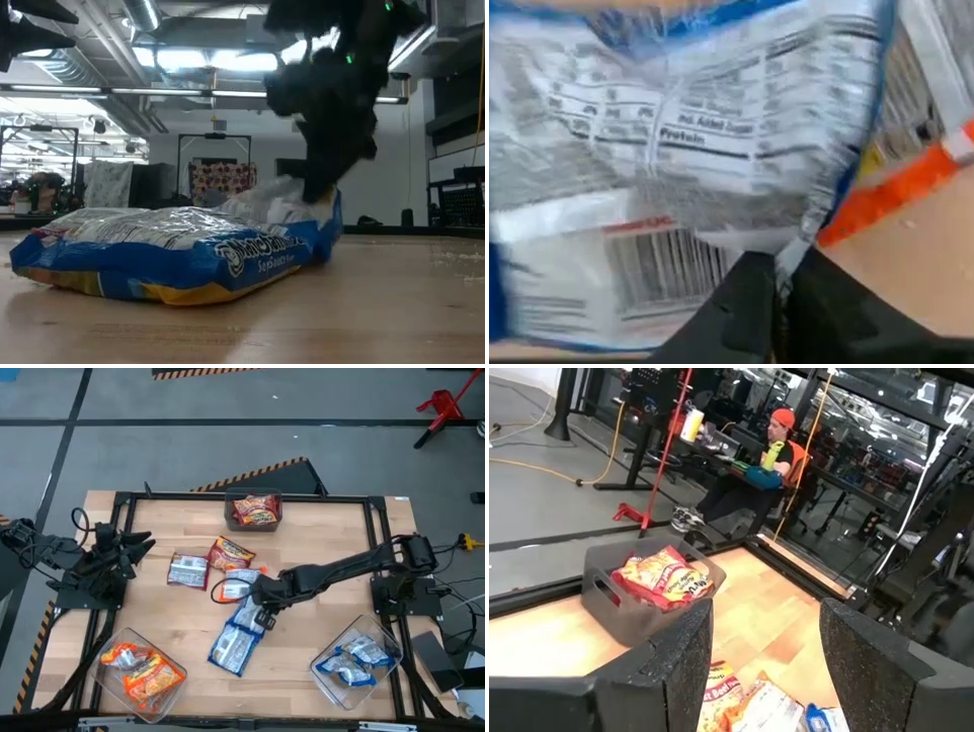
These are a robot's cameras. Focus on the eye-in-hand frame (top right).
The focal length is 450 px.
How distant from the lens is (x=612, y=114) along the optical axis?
120mm

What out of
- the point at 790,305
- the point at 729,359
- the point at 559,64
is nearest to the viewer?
the point at 729,359

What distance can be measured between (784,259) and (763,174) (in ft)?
0.07

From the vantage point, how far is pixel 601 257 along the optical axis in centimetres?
13.0

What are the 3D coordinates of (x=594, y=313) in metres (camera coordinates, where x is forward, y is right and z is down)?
(0.132, -0.041, 0.039)

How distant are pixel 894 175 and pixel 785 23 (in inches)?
2.26

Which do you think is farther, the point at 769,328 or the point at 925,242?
the point at 925,242

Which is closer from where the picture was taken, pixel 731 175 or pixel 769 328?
pixel 769 328

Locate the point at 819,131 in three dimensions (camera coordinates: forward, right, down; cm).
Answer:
(10.2, 2.0, -1.1)

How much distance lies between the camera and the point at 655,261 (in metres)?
0.13

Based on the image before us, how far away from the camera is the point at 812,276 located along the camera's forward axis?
83mm

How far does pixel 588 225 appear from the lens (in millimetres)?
129

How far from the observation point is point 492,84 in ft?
0.43

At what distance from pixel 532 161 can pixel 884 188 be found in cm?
10.6

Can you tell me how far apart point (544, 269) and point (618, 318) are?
0.03 metres

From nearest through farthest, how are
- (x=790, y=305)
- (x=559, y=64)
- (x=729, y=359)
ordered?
(x=729, y=359), (x=790, y=305), (x=559, y=64)

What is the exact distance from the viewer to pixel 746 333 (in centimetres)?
6.3

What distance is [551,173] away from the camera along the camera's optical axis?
0.13m

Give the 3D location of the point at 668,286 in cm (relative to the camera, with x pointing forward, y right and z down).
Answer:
(12.8, -1.8, 3.0)

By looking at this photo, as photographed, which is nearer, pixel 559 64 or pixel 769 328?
pixel 769 328

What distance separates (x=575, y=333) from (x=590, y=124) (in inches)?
2.48

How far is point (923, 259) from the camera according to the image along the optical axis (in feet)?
0.49
